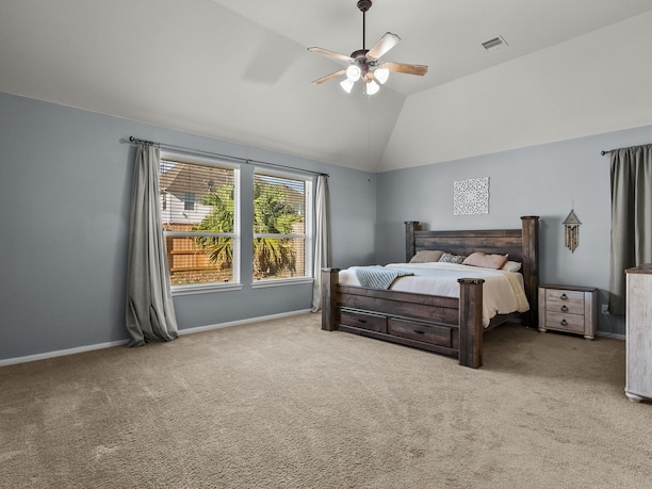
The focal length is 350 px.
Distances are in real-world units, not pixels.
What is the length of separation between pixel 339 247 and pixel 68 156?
3.92m

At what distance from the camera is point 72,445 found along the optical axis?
192 centimetres

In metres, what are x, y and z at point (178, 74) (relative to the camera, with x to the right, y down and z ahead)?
(-1.51, -1.75, 3.63)

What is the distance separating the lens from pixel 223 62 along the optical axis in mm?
3679

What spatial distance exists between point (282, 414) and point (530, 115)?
462 cm

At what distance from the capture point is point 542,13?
3242 mm

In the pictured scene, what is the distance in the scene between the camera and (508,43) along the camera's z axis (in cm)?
376

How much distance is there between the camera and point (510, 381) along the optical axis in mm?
2807

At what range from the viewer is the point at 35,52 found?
303cm

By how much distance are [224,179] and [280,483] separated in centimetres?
387

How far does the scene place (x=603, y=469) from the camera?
1713 mm

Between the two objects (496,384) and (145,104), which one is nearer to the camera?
(496,384)

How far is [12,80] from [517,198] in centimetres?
585

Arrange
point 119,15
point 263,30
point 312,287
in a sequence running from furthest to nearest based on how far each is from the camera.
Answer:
point 312,287 → point 263,30 → point 119,15

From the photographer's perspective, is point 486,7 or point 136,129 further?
point 136,129

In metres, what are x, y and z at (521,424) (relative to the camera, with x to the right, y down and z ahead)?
(1.17, 1.08, 2.14)

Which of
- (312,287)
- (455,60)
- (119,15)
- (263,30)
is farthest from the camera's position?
(312,287)

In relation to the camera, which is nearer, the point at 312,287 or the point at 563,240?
the point at 563,240

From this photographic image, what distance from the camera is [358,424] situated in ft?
7.02

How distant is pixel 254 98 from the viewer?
4260 mm

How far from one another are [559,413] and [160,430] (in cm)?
247

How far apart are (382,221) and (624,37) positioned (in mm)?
4024

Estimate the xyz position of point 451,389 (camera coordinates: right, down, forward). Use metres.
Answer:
(0.93, 1.08, 2.65)
